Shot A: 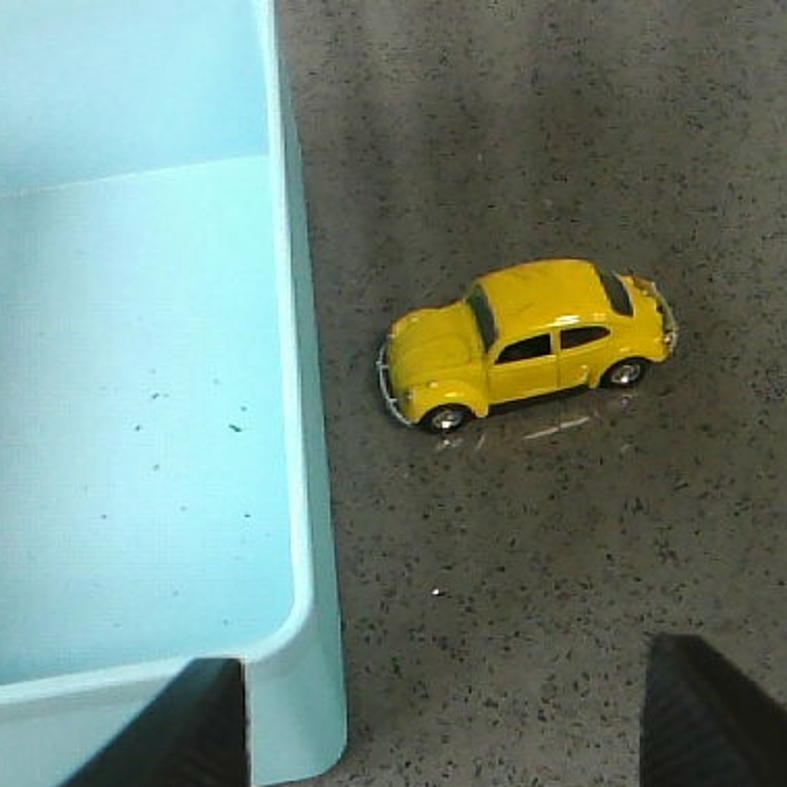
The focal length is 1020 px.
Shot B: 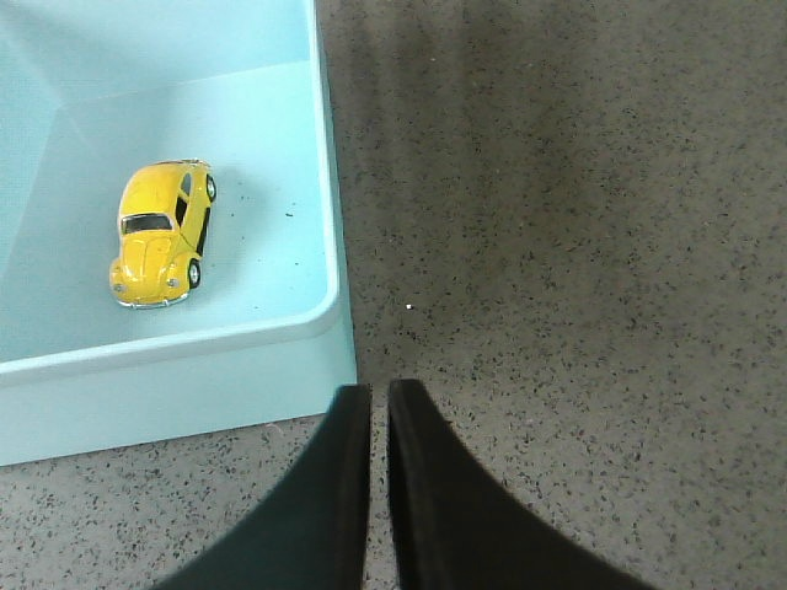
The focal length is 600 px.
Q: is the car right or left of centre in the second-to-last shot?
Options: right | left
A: right
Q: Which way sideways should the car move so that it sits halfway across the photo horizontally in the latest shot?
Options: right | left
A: right
